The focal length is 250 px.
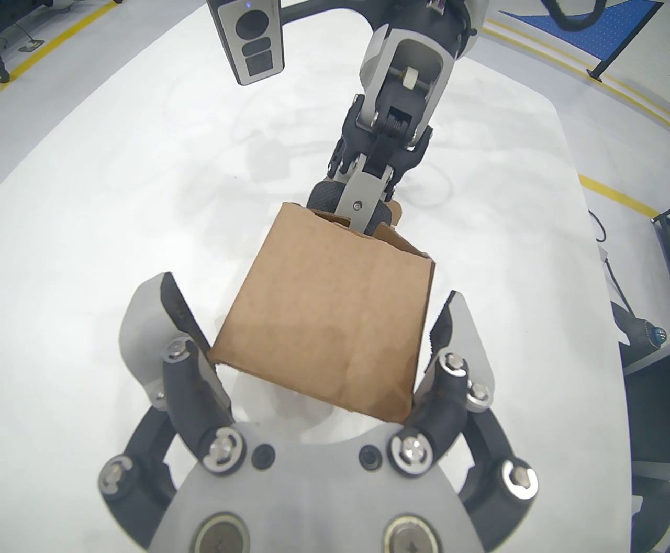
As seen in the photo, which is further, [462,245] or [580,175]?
[580,175]

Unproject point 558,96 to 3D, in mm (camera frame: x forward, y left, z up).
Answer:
(1657, -1748, 1352)

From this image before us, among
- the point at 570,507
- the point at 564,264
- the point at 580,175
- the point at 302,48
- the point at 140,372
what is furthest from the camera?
the point at 580,175

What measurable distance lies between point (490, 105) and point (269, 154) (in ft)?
1.163

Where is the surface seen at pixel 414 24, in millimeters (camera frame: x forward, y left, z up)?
(116, -47, 128)

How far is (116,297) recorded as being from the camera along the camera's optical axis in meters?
0.166

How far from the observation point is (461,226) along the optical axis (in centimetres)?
24.8

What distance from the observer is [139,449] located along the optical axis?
7.1 cm

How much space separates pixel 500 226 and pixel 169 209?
12.54 inches

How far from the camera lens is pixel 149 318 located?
0.271 feet

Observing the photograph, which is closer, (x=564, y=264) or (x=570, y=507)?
(x=570, y=507)

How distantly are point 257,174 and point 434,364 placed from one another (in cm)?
21.4

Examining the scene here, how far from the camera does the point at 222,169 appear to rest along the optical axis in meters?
0.223

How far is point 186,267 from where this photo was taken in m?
0.183

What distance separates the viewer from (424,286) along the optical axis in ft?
0.386

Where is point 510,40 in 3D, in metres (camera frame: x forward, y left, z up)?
(1.906, -1.619, 2.041)

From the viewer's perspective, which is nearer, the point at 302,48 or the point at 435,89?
the point at 435,89

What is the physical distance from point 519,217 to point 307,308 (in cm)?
29.5

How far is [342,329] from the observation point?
10.0cm

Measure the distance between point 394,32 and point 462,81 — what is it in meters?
0.368

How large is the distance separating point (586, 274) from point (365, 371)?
0.322 metres

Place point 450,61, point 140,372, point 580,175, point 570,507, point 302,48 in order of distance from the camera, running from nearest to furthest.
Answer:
point 140,372 < point 450,61 < point 570,507 < point 302,48 < point 580,175

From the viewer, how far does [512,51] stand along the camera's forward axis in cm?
186.4
